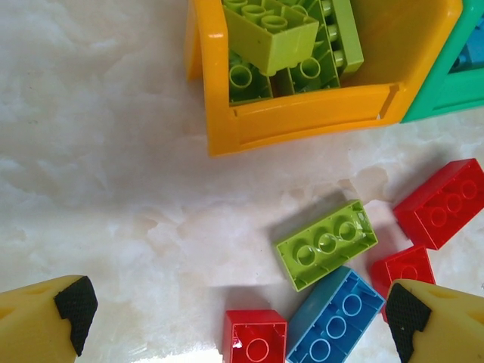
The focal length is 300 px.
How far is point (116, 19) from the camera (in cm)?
17.6
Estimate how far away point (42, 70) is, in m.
0.166
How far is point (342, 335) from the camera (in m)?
0.179
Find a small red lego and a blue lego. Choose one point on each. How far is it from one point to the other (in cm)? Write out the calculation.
Small red lego: pixel (254, 333), depth ≈ 16.7 cm
Blue lego: pixel (335, 315), depth ≈ 17.4 cm
Difference in the image plane ≈ 4.9 cm
Depth difference = 17.4 − 16.7 = 0.7 cm
Distance = √(difference in the image plane² + depth difference²) = √(4.9² + 0.7²) = 4.9 cm
